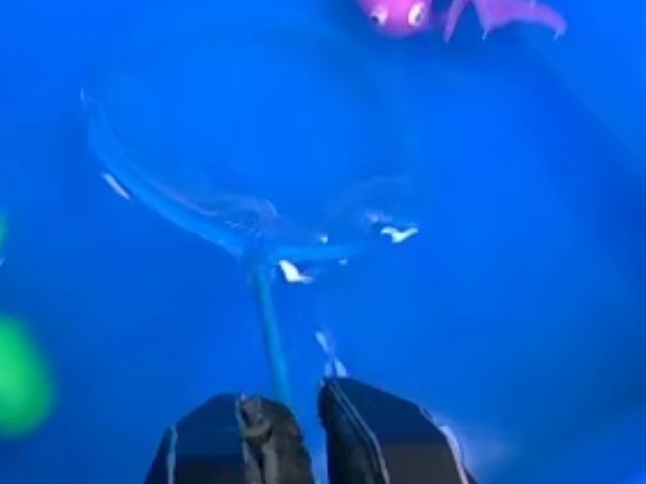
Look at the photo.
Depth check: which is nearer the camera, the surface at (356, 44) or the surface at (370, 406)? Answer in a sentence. The surface at (370, 406) is closer to the camera.
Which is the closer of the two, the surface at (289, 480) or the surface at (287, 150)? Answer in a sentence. The nearer one is the surface at (289, 480).
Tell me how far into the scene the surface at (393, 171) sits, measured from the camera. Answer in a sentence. The depth is 0.186 meters.
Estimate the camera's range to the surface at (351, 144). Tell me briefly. About 0.187 meters from the camera.
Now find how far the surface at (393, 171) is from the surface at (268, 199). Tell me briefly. Around 0.027 meters, point to point.
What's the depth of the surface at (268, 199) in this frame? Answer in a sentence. I'd estimate 0.176 meters.
